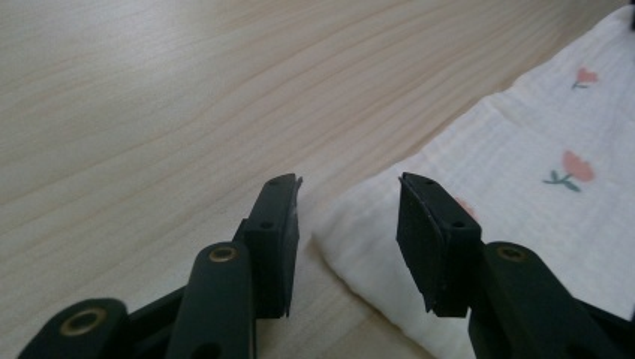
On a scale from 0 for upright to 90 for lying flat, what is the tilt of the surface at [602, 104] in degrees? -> 90
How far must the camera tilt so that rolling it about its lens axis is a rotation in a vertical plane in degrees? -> 58
